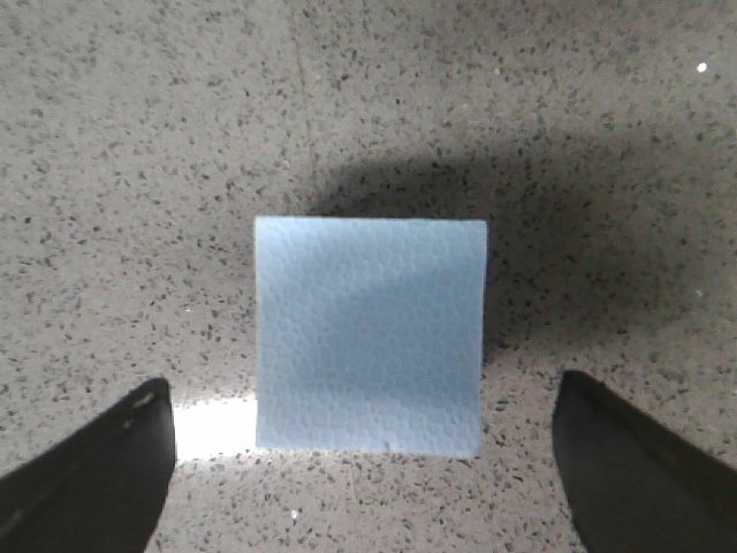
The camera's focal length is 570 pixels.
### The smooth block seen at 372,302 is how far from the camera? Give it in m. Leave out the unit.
0.147

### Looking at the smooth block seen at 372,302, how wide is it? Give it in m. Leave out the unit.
0.058

